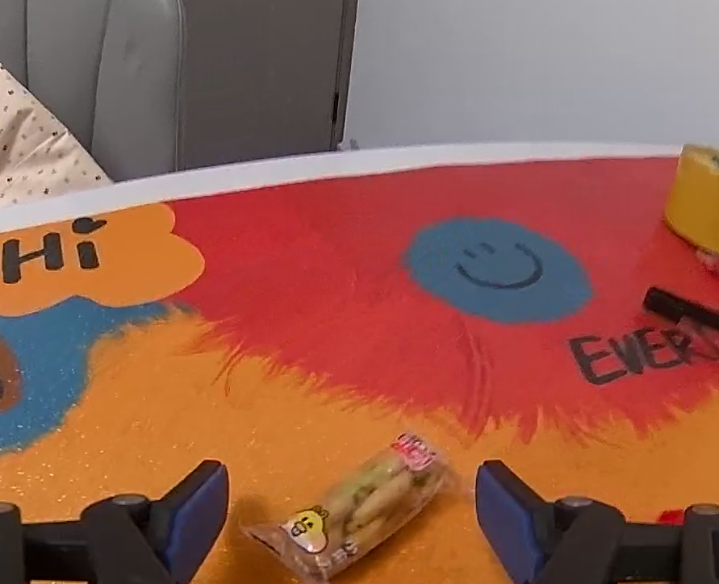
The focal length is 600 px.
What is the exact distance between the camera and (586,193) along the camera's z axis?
0.387 m

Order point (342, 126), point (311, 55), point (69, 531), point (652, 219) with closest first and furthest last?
point (69, 531) < point (652, 219) < point (311, 55) < point (342, 126)

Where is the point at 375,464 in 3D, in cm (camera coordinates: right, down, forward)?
(0.5, 5.0, 17.1)

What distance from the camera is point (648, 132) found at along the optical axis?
0.857 m

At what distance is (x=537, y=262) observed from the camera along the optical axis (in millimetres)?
306

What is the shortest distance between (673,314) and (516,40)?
100.3cm

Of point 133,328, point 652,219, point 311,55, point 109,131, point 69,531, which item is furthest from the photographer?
point 311,55

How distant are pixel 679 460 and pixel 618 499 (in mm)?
38

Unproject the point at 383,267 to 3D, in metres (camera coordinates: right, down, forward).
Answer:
(0.011, -0.012, 0.286)

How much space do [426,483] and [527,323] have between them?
11.4 cm

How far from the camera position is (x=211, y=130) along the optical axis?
5.929 feet

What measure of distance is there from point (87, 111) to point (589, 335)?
75.4cm

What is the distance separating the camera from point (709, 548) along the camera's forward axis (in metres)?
0.076

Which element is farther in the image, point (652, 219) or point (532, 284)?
point (652, 219)

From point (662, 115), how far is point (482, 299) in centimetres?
74.2

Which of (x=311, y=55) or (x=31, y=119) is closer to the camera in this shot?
(x=31, y=119)

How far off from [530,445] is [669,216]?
0.240 m

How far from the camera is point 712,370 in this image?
25.0cm

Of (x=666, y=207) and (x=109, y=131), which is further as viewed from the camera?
(x=109, y=131)

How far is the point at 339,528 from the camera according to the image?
0.154 m

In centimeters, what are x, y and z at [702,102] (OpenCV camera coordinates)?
(49.9, -28.5, 74.8)

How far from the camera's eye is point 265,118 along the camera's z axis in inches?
73.45

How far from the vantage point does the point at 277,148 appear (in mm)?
1941
